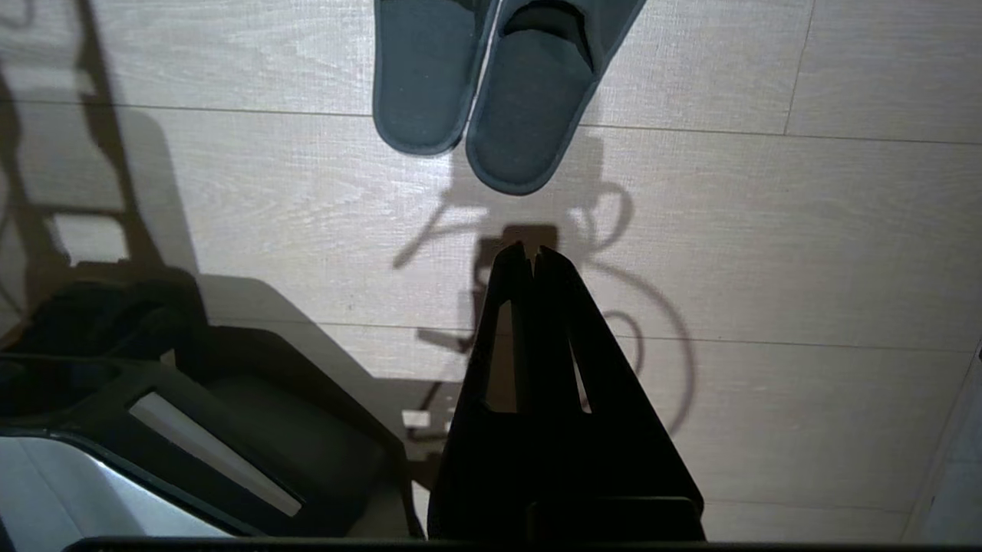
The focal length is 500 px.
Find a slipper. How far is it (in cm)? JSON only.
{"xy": [557, 37], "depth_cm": 38.6}
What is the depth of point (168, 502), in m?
0.25
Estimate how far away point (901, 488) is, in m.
0.55
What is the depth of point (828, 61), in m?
0.41
